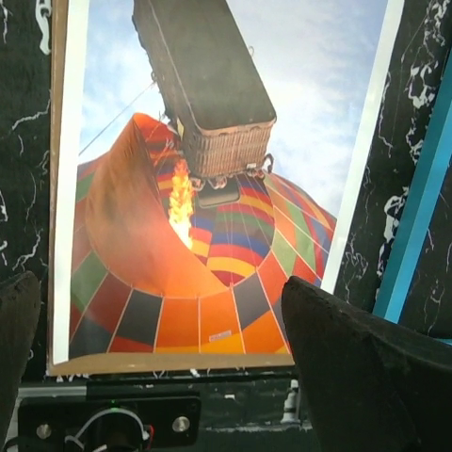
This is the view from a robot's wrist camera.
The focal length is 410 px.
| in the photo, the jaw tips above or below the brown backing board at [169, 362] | above |
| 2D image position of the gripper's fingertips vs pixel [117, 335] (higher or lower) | higher |
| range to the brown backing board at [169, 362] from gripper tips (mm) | 311 |
